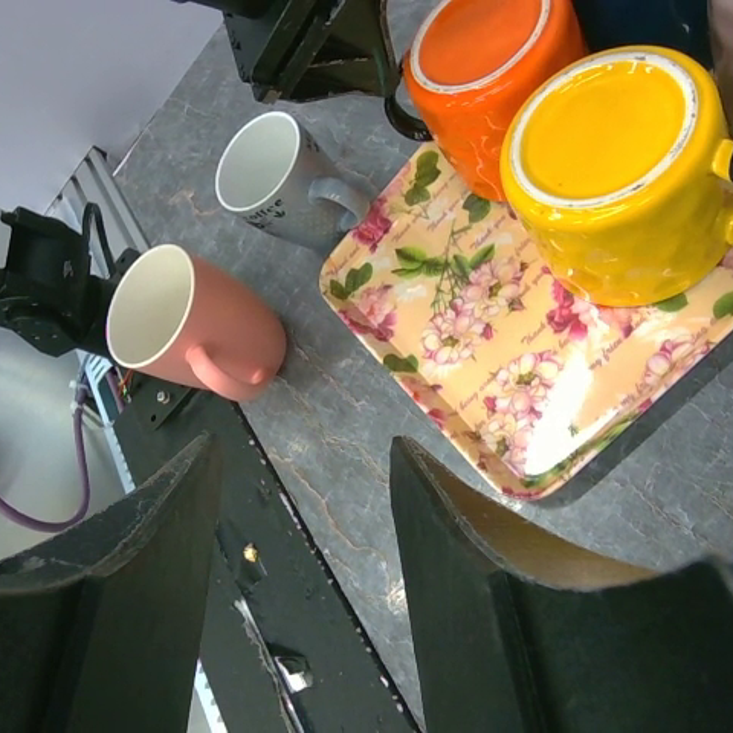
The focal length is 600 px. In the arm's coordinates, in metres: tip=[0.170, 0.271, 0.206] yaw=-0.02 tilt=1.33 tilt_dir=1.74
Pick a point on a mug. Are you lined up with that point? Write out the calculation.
Mug: pixel (484, 69)
Spot straight below the gripper: (538, 530)
Offset right in the picture ≈ 0.034 m, ignoring height (the point only appears left of the landing spot because of the viewpoint)
Offset up in the picture ≈ 0.196 m
Picture right, in the arm's axes = (cos(yaw), sin(yaw)) = (cos(-0.02), sin(-0.02)) = (1.000, -0.020)
Picture up, in the arm's axes = (-sin(yaw), cos(yaw)) = (0.020, 1.000)
Move = offset right * picture right + offset up * picture up = 0.034 * (1.000, -0.020) + 0.196 * (0.020, 1.000) = (0.038, 0.195) m
Target = tip + move = (0.170, 0.271) + (0.038, 0.195) = (0.208, 0.466) m
Distance to move = sqrt(0.038^2 + 0.195^2) = 0.199 m
Lined up (within 0.02 m)? 0.199 >= 0.02, so no
